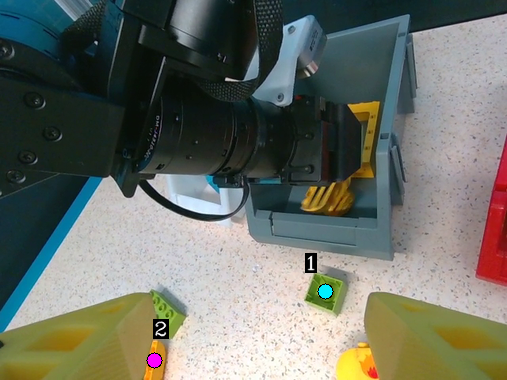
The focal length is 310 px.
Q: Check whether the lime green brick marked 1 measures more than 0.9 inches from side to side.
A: Yes
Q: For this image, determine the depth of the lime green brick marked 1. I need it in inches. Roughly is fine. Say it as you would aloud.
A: Twelve inches
